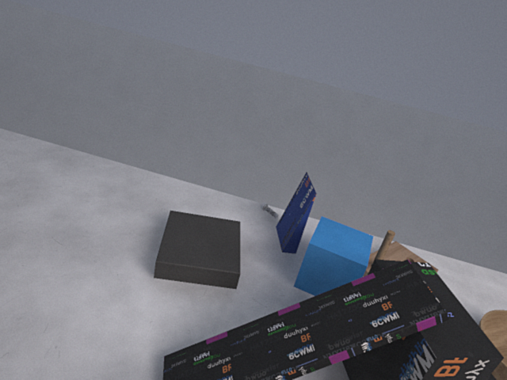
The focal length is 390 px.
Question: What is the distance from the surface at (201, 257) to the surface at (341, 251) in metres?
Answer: About 0.129 meters.

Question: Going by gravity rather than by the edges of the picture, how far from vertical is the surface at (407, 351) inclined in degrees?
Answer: About 0°.

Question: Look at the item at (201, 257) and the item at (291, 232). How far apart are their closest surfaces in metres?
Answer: About 0.050 meters.

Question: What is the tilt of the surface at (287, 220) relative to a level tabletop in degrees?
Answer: About 78°.

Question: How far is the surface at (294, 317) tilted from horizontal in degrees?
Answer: About 34°.

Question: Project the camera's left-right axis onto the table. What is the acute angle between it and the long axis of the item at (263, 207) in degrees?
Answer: About 49°.

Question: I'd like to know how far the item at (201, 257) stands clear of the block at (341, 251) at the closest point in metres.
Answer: About 0.058 meters.

